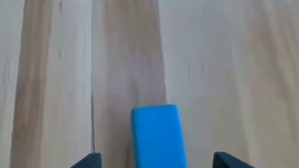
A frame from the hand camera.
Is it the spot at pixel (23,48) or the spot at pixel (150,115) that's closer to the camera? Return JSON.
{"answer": "spot at pixel (150,115)"}
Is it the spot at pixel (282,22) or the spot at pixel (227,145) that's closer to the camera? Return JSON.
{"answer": "spot at pixel (227,145)"}
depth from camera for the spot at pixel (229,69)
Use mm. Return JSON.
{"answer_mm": 192}
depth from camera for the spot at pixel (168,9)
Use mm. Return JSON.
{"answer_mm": 206}
